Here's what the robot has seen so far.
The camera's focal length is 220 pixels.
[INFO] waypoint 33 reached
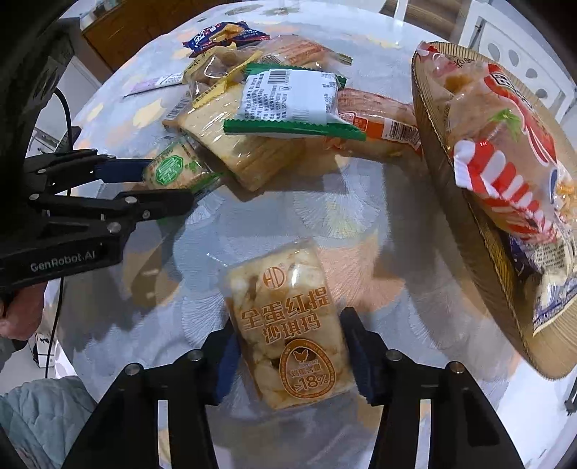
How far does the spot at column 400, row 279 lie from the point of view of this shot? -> 0.103 m
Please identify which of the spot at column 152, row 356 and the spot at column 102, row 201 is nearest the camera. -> the spot at column 102, row 201
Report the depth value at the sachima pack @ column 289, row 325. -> 0.090 m
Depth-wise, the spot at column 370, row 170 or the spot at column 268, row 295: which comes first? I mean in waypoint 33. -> the spot at column 268, row 295
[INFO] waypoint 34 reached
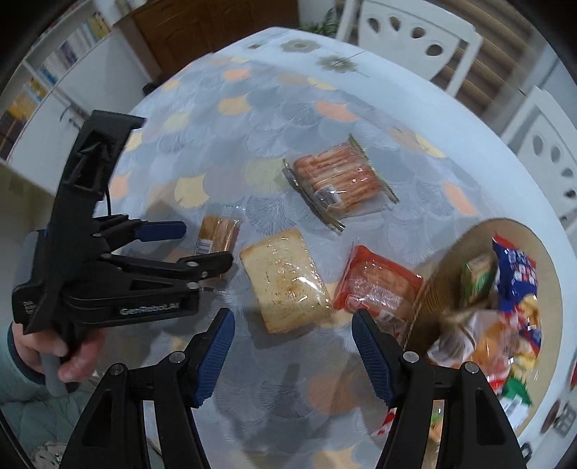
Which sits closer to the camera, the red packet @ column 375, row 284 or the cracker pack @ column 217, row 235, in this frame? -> the red packet
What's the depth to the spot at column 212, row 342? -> 0.086 m
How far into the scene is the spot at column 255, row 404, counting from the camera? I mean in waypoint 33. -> 0.098 m
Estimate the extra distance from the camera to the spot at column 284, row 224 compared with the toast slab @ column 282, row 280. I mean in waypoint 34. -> 0.051 m
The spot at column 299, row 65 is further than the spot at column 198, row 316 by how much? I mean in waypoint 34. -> 0.096 m
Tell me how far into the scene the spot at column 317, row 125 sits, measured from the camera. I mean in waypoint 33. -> 0.083 m
